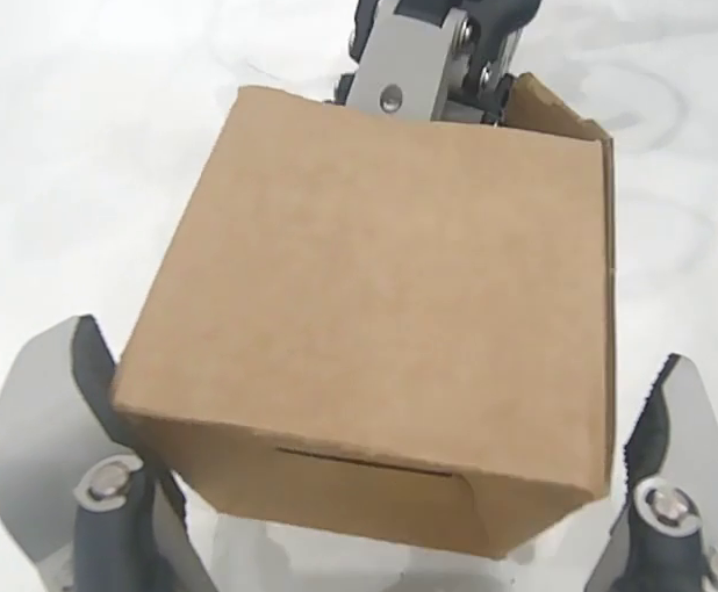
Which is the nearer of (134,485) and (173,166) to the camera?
(134,485)

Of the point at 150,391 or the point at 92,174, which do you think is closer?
the point at 150,391

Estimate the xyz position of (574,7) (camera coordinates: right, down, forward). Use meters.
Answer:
(0.124, -0.166, 0.320)

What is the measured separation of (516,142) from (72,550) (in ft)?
0.37

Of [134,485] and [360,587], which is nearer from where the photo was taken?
[134,485]

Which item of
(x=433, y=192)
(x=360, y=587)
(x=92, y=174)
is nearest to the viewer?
(x=433, y=192)

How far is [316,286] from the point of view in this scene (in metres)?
0.10

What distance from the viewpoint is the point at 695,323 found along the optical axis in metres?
0.19

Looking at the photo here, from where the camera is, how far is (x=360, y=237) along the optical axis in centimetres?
10.8

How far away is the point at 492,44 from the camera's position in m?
0.14

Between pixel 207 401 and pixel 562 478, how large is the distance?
0.06 m

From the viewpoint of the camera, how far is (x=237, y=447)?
9.3 cm

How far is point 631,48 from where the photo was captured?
0.30 meters

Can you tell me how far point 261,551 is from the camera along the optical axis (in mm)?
149

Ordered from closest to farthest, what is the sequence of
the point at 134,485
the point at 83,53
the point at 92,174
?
1. the point at 134,485
2. the point at 92,174
3. the point at 83,53

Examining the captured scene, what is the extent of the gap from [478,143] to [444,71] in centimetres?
2.0

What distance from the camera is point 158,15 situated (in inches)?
12.40

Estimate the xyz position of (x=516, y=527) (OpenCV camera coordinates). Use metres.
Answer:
(0.031, 0.046, 0.104)

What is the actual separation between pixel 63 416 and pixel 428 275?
64 mm

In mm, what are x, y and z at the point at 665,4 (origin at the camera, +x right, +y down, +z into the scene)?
(182, -175, 325)

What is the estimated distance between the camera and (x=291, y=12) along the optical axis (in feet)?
1.04

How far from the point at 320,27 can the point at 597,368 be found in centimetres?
27.4
